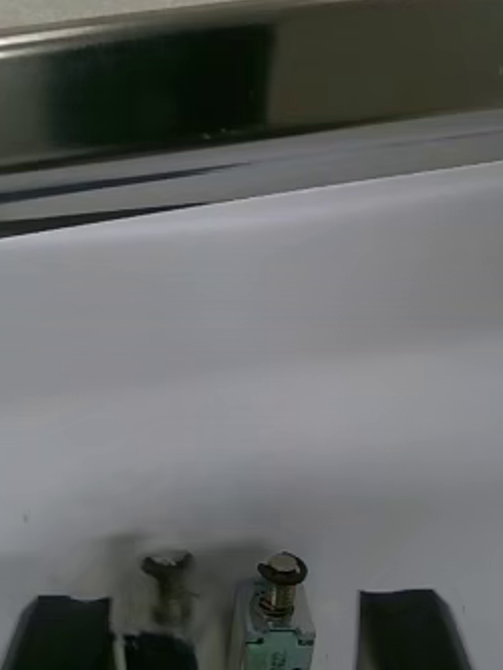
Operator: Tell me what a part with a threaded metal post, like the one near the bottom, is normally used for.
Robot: A threaded post is normally used to fasten something or to hold a nut.
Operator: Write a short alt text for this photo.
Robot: Small screw-topped part near a shiny white surface
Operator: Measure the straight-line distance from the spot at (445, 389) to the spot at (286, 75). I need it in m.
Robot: 0.061
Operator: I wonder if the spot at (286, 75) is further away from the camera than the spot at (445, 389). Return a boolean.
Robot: false
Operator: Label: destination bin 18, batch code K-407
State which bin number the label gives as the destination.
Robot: The label gives bin 18 as the destination.
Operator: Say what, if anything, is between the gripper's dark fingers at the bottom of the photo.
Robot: a small pale green part with a metal post
